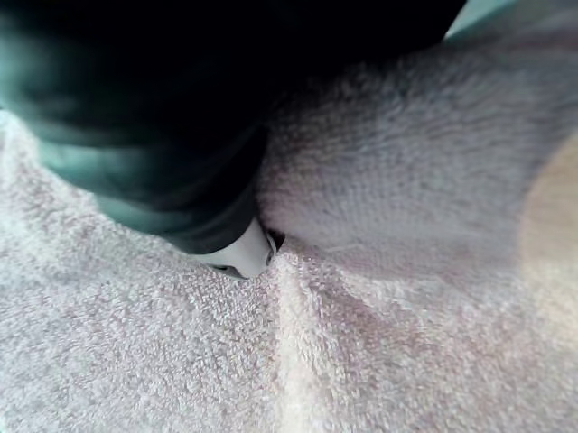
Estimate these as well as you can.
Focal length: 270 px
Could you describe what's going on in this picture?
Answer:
A dark, greenish-black object with a pale grey or white tip reaches down from the top of the view and meets a light, pinkish fabric. The cloth looks like a towel and has a raised fold running away from the tip. A blurry tan shape sits at the right edge.
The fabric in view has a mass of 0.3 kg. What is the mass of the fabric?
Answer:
0.3 kg
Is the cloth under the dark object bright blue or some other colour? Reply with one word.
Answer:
Pinkish
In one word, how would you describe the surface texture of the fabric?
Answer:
Fuzzy
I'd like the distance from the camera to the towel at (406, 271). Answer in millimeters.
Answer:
122
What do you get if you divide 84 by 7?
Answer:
It's 12
